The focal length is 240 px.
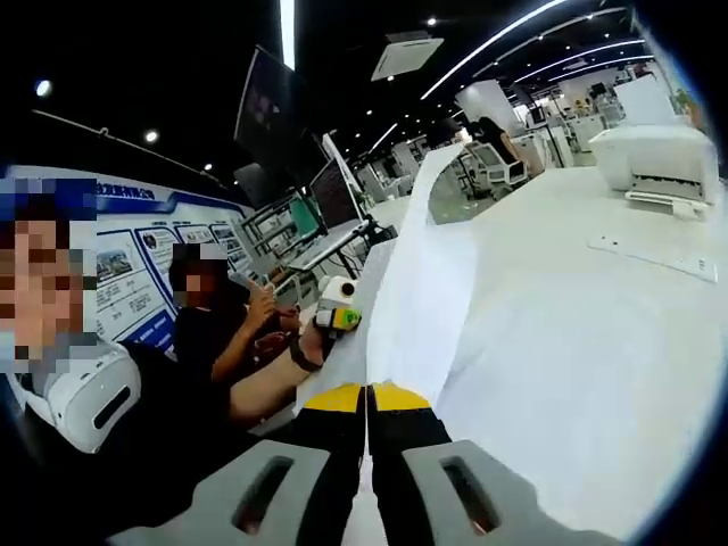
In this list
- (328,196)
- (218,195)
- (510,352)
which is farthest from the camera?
(218,195)

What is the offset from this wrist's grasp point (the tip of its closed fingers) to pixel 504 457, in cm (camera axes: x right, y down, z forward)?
(10.9, 10.2, 0.7)

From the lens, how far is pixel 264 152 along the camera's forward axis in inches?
34.86

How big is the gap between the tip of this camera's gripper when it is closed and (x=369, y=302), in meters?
0.18

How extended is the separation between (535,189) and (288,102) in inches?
34.27

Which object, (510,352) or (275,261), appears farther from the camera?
(275,261)

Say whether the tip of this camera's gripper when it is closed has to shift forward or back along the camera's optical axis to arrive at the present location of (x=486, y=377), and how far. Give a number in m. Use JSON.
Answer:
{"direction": "forward", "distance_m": 0.100}

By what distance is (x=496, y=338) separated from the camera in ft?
0.88

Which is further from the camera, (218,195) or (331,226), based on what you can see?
(218,195)

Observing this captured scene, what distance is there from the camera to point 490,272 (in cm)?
40.2

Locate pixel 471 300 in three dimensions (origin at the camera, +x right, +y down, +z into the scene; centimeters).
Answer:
(17.5, 4.1, 36.6)

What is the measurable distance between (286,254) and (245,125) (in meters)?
3.93

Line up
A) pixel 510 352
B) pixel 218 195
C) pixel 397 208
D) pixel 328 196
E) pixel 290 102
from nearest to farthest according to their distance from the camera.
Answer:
pixel 510 352 < pixel 290 102 < pixel 328 196 < pixel 397 208 < pixel 218 195

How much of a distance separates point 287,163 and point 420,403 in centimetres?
99.4

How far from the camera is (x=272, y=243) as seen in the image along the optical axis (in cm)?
466.4

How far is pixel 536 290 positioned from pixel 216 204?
475.9cm

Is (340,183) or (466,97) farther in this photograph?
(466,97)

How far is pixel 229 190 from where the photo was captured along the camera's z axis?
4.38 metres

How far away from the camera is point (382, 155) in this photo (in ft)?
15.19

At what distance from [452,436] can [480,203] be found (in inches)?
158.33

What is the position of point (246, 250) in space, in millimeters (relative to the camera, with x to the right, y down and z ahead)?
(-2228, -473, 4088)

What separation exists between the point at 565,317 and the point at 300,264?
71.4 centimetres

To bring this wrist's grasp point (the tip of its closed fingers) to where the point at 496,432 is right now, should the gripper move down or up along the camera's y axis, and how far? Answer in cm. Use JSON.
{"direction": "down", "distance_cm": 9.1}

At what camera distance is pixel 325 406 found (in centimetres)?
8.9

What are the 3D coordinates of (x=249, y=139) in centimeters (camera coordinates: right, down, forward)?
(-51.4, -60.9, 85.0)

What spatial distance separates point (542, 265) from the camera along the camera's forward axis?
325 millimetres

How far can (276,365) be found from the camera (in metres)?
0.41
